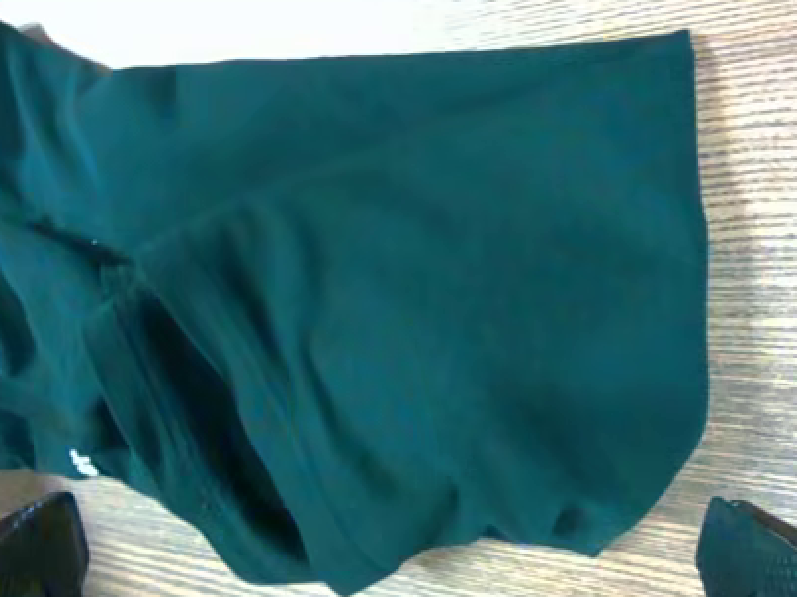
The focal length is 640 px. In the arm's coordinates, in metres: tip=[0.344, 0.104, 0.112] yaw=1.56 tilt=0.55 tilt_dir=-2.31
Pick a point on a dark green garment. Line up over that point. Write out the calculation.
Dark green garment: pixel (291, 291)
Where the gripper would land: (553, 391)
Gap right in the picture ≈ -0.089 m
Gap up in the picture ≈ 0.026 m
Picture right, in the arm's axes = (cos(yaw), sin(yaw)) = (cos(1.56), sin(1.56)) = (0.011, 1.000)
Picture up, in the arm's axes = (-sin(yaw), cos(yaw)) = (-1.000, 0.011)
Move = gap right × picture right + gap up × picture up = -0.089 × (0.011, 1.000) + 0.026 × (-1.000, 0.011) = (-0.027, -0.089) m
Goal = tip + move = (0.344, 0.104) + (-0.027, -0.089) = (0.317, 0.015) m
Distance to move = √((-0.027)² + (-0.089)²) = 0.093 m
Lined up before the move (within 0.02 m)? 0.093 ≥ 0.02, so no
